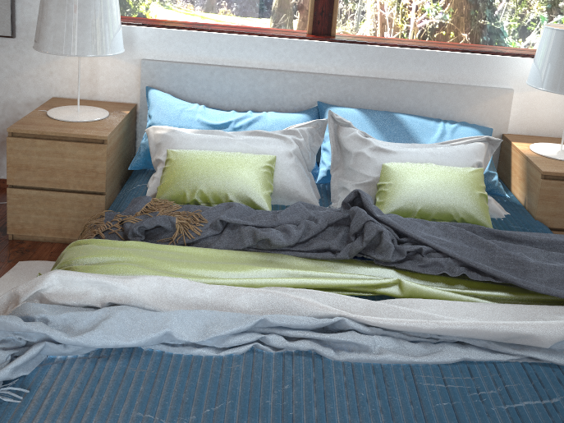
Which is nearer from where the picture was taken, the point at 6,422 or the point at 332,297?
the point at 6,422

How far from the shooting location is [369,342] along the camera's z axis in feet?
6.67

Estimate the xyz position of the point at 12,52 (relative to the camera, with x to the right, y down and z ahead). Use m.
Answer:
(-1.36, -0.79, 3.53)

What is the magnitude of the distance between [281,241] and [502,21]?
1941 mm

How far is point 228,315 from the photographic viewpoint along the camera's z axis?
2069 millimetres

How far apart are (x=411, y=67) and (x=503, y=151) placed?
0.62m

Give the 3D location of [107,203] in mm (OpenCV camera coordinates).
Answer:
(-768, -39, 3178)

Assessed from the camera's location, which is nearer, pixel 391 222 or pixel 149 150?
pixel 391 222

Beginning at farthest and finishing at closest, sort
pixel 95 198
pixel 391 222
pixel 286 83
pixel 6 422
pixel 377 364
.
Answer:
pixel 286 83 > pixel 95 198 > pixel 391 222 > pixel 377 364 > pixel 6 422

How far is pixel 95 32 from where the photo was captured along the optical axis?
3.03 meters

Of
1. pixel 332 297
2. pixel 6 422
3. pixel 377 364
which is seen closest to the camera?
pixel 6 422

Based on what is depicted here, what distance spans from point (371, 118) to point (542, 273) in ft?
4.41

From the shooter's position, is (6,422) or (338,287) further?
(338,287)

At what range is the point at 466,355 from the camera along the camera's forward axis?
205cm

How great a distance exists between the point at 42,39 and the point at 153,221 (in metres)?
1.11

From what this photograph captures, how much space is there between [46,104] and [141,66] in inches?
19.3

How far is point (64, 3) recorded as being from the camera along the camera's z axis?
2.97m

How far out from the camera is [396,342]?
208 centimetres

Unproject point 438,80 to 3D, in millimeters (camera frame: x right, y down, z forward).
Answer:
(792, -659, 3557)

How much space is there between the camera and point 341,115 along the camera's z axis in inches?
135

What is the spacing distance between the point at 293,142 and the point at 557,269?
49.3 inches

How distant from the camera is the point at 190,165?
2.92 m

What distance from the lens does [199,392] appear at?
184 centimetres
